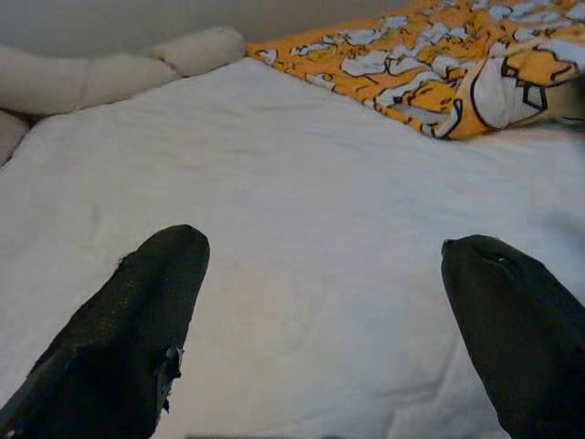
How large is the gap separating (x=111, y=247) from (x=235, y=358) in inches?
10.48

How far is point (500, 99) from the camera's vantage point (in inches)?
20.73

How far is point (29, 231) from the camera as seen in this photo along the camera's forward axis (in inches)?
22.33

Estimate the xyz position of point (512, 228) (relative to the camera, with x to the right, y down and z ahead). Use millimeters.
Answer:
(234, 5, 403)

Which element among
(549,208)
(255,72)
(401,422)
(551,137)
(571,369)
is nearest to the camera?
(571,369)

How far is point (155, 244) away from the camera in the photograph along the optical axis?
86mm

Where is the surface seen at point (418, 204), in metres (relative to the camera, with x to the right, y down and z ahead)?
(0.150, -0.023, 0.458)

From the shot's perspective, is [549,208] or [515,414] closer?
[515,414]

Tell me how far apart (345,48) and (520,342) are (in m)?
1.123

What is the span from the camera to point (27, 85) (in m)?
0.999

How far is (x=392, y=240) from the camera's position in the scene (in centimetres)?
41.6

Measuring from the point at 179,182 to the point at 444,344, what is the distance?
1.514ft

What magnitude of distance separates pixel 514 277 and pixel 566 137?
55.6 cm

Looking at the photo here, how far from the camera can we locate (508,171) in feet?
1.564

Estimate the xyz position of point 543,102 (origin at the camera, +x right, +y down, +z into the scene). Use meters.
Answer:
(0.335, -0.164, 0.503)

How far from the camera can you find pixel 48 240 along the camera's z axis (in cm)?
53.6

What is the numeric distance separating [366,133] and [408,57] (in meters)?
0.327

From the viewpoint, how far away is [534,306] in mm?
68

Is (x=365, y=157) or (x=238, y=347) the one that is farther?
(x=365, y=157)

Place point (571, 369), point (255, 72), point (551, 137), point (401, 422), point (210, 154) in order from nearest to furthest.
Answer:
point (571, 369)
point (401, 422)
point (551, 137)
point (210, 154)
point (255, 72)

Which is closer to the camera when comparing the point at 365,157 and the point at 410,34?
the point at 365,157

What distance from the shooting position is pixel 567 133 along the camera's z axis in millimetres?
513

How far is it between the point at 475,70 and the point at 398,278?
385mm
